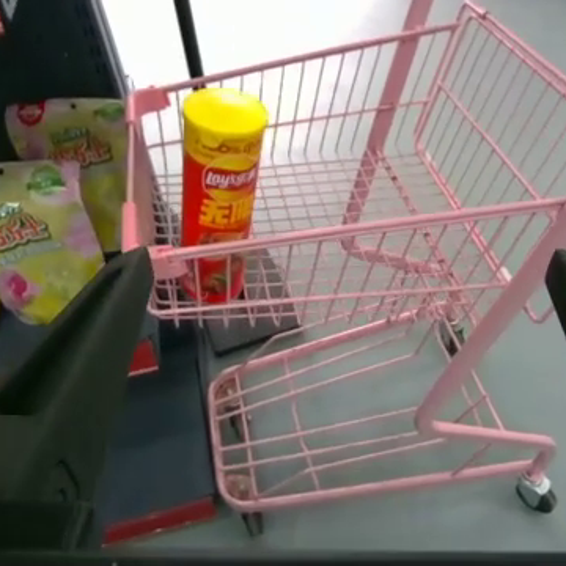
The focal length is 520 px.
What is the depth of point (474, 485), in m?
1.046
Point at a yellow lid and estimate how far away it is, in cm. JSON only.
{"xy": [224, 110], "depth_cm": 40.8}
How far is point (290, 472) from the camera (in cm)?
100.8
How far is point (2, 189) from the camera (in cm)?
55.6
